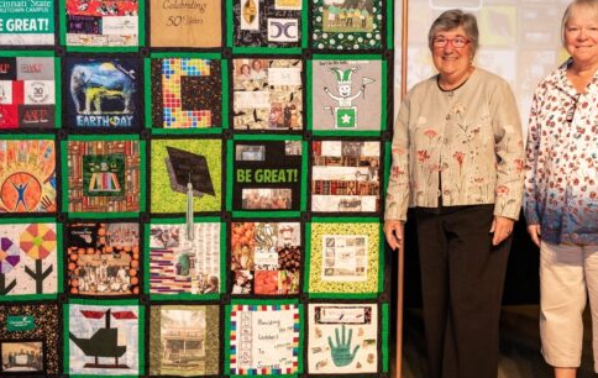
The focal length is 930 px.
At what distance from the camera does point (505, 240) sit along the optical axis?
10.8 ft

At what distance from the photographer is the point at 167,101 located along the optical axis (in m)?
3.33

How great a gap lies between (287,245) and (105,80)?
0.87 meters

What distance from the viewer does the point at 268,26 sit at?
3.36m

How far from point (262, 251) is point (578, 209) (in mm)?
1118

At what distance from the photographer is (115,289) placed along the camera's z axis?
10.9ft

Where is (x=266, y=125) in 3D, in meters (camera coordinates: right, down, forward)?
(-0.12, -0.23, 3.38)

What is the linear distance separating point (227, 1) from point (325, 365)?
1365mm

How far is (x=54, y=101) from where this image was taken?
3301 millimetres

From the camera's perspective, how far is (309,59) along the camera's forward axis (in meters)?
3.38

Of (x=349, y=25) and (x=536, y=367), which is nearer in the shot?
(x=349, y=25)

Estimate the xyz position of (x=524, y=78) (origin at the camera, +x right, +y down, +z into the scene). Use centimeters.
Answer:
(101, -49, 415)

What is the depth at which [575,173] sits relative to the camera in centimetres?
306

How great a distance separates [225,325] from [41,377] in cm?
67

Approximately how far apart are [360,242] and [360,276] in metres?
0.12

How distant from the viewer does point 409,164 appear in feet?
11.1

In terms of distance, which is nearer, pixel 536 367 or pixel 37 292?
pixel 37 292

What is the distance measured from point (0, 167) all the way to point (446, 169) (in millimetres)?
1558

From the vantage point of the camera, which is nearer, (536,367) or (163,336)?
(163,336)

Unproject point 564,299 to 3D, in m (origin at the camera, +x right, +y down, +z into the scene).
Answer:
(0.92, 0.38, 3.22)

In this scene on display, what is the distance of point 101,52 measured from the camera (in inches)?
130
